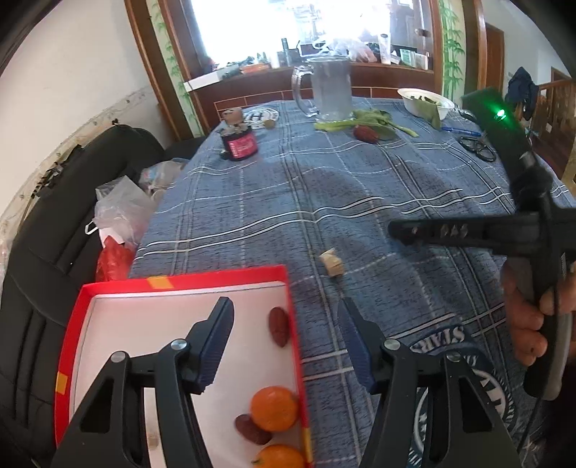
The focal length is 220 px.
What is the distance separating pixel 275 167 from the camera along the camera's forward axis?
0.316 metres

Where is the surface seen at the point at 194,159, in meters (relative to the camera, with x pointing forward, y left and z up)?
(0.383, 0.176, 0.162)

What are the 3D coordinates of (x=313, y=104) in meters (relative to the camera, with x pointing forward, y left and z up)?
(0.483, -0.069, 0.354)

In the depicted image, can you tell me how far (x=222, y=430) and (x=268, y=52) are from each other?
116.2 centimetres

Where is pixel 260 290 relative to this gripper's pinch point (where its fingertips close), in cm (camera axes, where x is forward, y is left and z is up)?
(6.4, 2.2, -0.7)

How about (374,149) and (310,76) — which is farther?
(310,76)

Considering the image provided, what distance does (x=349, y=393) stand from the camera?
0.127 meters

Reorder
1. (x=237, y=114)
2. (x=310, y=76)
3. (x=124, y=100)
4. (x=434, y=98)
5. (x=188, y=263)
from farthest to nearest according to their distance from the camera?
(x=124, y=100) > (x=434, y=98) > (x=310, y=76) > (x=237, y=114) > (x=188, y=263)

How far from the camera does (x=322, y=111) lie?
0.379 meters

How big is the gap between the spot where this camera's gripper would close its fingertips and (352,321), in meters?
0.049

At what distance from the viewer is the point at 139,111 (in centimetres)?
102.3

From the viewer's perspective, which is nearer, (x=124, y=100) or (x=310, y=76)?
(x=310, y=76)

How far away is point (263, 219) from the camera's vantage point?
25.3cm

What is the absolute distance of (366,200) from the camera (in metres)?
0.236

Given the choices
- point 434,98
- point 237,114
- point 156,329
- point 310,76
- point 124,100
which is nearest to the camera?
point 156,329

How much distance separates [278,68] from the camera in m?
0.742

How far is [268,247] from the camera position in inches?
8.89

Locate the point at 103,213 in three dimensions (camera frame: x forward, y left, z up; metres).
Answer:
(0.479, 0.528, 0.087)

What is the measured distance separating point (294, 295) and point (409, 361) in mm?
132

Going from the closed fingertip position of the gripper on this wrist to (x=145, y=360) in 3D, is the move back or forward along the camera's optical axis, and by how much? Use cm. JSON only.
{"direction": "back", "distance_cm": 6.5}

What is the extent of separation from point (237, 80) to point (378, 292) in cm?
106.1

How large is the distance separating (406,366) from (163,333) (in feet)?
0.648

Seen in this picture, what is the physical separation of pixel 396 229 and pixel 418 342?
100mm

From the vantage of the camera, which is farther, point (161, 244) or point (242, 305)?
point (161, 244)

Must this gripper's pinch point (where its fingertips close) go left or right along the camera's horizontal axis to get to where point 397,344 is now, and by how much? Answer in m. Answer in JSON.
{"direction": "right", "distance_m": 0.043}

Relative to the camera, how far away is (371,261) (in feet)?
0.625

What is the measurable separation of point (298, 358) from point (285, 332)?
1.23 inches
